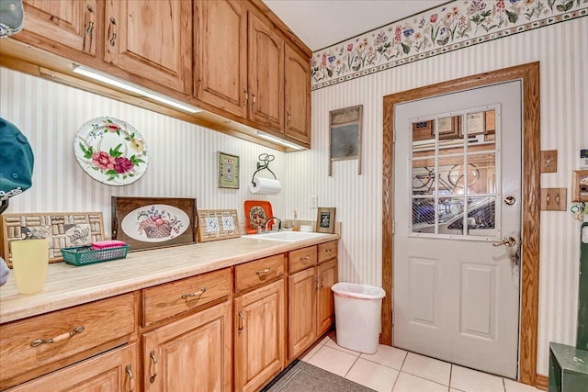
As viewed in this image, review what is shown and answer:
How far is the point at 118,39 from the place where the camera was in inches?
48.6

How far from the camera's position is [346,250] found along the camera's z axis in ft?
8.25

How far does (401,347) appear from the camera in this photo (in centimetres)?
222

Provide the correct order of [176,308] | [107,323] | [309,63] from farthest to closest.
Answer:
[309,63], [176,308], [107,323]

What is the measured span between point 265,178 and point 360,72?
51.7 inches

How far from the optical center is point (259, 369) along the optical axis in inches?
62.4

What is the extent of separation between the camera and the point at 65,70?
4.05ft

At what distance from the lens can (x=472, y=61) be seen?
1.99m

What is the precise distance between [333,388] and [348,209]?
139 cm

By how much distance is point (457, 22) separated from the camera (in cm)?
203

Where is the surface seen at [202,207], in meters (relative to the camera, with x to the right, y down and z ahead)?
(-0.68, 0.08, 2.01)

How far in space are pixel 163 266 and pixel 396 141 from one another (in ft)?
6.46

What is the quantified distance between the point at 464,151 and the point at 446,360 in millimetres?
1590

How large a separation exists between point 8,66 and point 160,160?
2.52ft

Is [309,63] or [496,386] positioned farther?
[309,63]

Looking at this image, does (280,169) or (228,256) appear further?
(280,169)

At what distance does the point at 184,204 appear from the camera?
6.03ft

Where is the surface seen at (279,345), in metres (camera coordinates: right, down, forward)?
(-0.09, 0.98, 1.75)

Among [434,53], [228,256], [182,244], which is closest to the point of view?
[228,256]

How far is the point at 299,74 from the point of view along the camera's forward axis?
2.55m

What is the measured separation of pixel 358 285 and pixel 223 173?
1536 mm

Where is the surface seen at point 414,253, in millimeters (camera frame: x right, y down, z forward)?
(982, 470, 2186)
